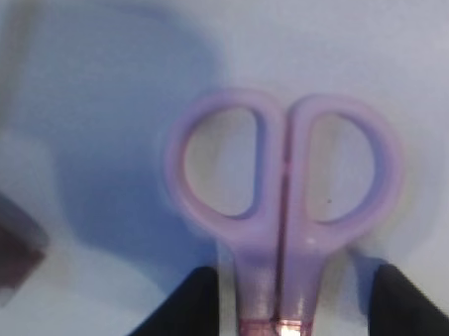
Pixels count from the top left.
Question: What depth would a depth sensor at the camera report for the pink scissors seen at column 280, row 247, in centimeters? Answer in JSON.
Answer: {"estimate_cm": 11.4}

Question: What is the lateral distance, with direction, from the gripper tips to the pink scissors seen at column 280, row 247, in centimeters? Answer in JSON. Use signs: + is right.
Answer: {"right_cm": -0.3}

